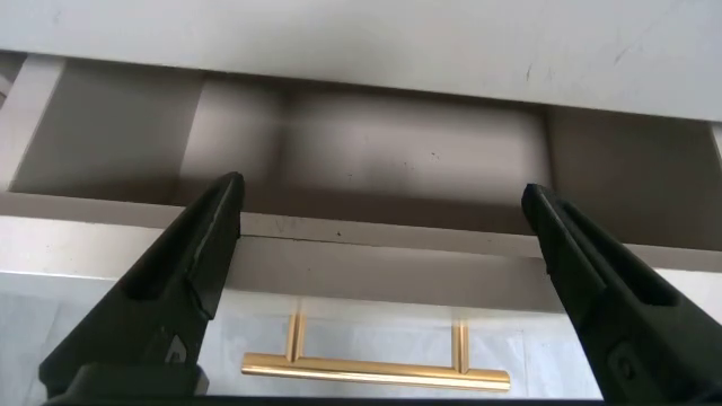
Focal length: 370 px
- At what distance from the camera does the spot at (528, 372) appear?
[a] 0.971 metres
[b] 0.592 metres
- [b]
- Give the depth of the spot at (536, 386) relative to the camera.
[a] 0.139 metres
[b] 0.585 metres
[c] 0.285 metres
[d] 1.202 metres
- [b]
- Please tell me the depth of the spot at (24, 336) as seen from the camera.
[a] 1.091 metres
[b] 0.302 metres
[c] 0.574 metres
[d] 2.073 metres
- [c]
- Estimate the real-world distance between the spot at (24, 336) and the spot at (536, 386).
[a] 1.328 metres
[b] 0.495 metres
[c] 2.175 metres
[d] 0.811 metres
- [d]
